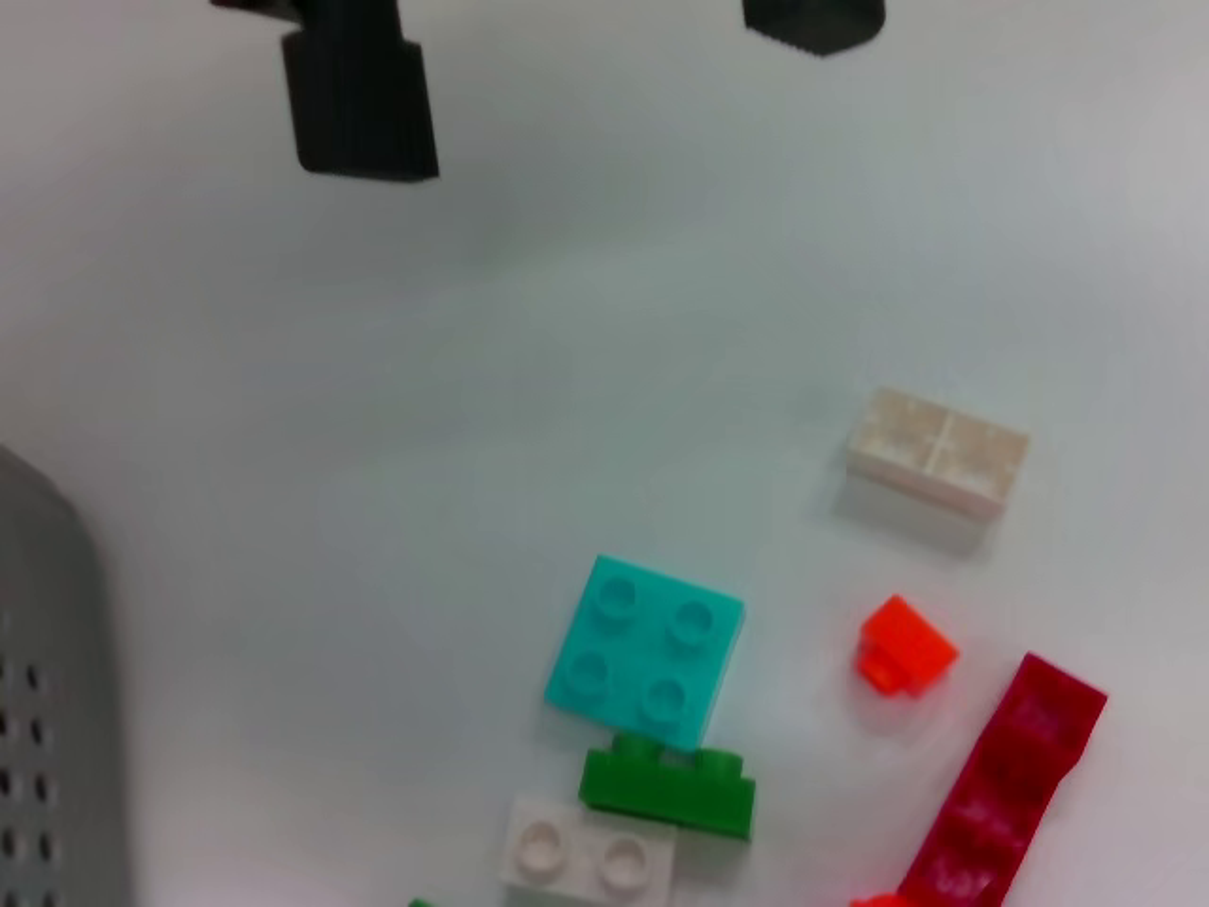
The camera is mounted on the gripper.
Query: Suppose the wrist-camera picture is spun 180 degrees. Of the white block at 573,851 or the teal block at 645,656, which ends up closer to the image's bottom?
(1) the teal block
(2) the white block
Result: (1)
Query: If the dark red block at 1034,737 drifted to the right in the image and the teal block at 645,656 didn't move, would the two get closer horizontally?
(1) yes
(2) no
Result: (2)
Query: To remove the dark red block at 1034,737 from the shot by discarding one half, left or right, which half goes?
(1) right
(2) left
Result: (1)
